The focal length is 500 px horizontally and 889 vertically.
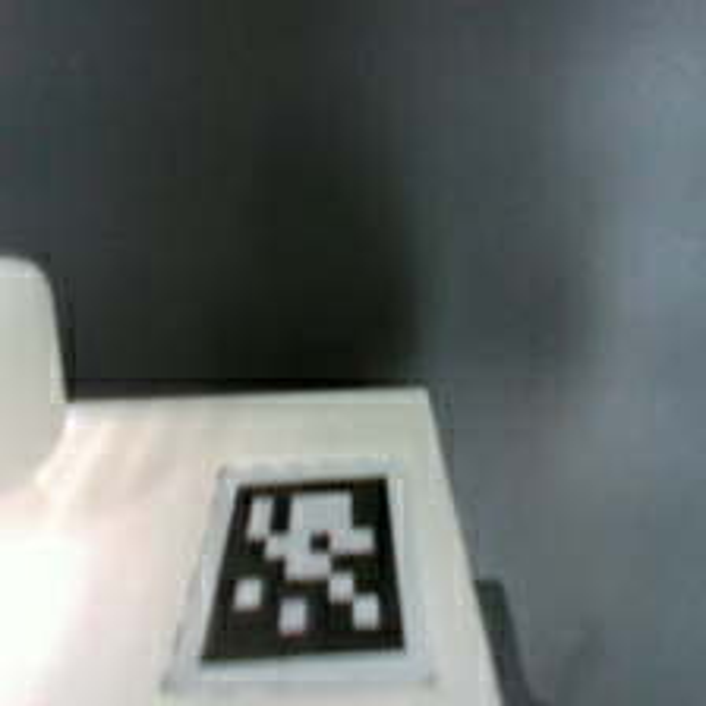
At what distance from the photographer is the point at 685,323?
0.324ft

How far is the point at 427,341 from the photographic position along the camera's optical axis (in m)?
0.094

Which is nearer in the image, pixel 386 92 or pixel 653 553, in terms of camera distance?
pixel 386 92

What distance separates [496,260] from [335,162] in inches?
1.25

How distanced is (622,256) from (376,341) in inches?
1.88

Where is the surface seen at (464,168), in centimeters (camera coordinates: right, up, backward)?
(1.9, 1.8, -8.9)

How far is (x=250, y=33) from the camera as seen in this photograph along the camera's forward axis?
82 mm

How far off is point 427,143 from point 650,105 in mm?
41

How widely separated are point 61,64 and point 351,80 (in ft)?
0.153

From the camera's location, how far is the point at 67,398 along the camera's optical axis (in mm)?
90

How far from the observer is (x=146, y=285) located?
0.087 metres

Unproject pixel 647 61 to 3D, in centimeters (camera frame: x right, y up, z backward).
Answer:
(5.2, 2.9, -8.9)

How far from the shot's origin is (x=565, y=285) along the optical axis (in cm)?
9.5

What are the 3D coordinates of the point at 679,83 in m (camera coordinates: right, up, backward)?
(0.058, 0.027, -0.090)

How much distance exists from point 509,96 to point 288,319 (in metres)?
0.045

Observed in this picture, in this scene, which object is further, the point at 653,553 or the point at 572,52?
the point at 653,553

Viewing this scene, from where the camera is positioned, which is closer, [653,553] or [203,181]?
[203,181]

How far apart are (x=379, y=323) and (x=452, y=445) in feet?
0.068

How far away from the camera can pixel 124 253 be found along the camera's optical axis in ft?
0.283

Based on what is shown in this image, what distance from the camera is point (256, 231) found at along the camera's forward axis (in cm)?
8.8

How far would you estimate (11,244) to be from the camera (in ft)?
0.276
